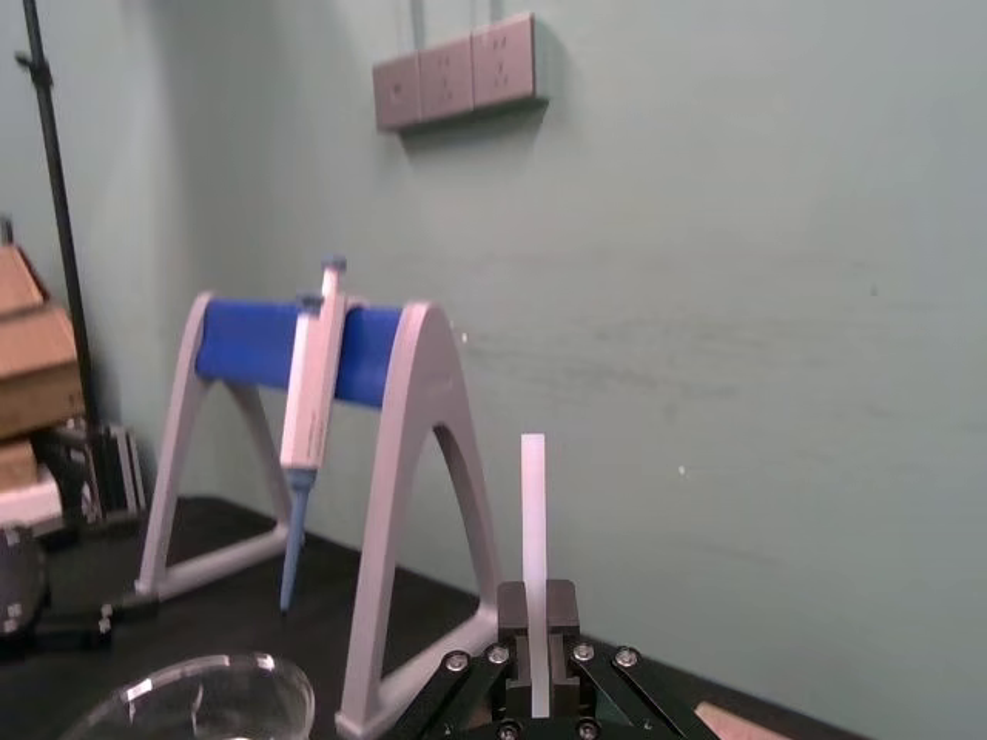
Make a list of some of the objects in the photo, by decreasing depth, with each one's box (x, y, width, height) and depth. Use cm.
cardboard box: [0, 247, 85, 192], 148.2 cm
cardboard box: [0, 441, 37, 52], 146.4 cm
electrical outlet: [373, 54, 48, 77], 80.0 cm
electrical outlet: [418, 37, 55, 83], 75.2 cm
electrical outlet: [472, 14, 71, 94], 69.8 cm
white blue pipette stand: [136, 262, 367, 478], 47.4 cm
white and blue pipette: [279, 257, 66, 357], 40.9 cm
clear glass dish: [62, 654, 253, 86], 27.8 cm

